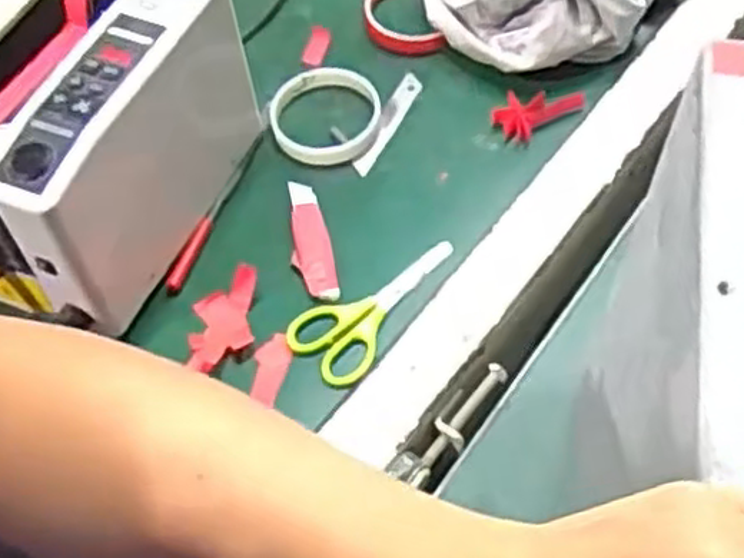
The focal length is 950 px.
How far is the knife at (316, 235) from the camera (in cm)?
67.1
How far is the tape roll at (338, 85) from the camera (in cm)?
72.6
